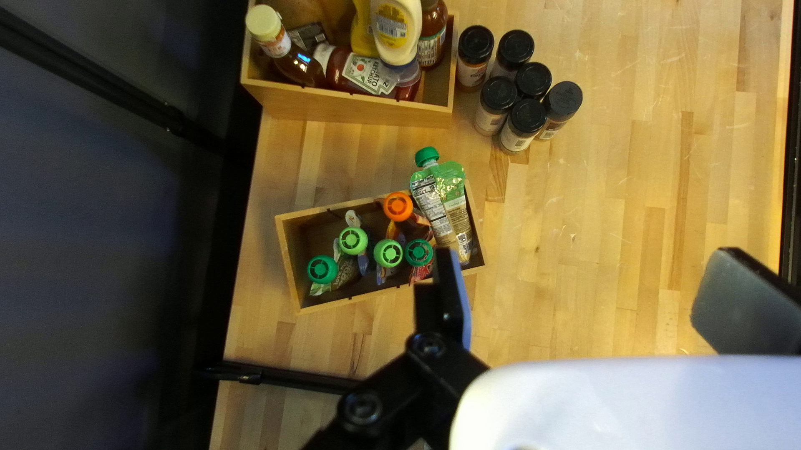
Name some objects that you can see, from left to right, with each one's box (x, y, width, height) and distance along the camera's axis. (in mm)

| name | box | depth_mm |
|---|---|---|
| small wooden box | [240, 0, 218, 128] | 588 |
| small wooden box | [275, 185, 210, 128] | 646 |
| green food pouch | [307, 238, 54, 58] | 595 |
| food pouch with cap | [310, 238, 50, 58] | 622 |
| ketchup bottle | [314, 43, 106, 58] | 609 |
| food pouch with cap | [340, 210, 35, 66] | 588 |
| yellow mustard bottle | [350, 0, 29, 58] | 590 |
| food pouch with cap | [373, 222, 33, 63] | 615 |
| food pouch with cap | [404, 239, 30, 47] | 594 |
| green food pouch | [410, 147, 63, 118] | 574 |
| spice jar | [417, 0, 31, 70] | 575 |
| spice jar | [456, 25, 38, 66] | 560 |
| spice jar | [474, 77, 43, 59] | 547 |
| spice jar | [490, 30, 44, 50] | 552 |
| spice jar | [499, 99, 47, 56] | 542 |
| spice jar | [515, 62, 37, 38] | 546 |
| spice jar | [535, 81, 48, 59] | 537 |

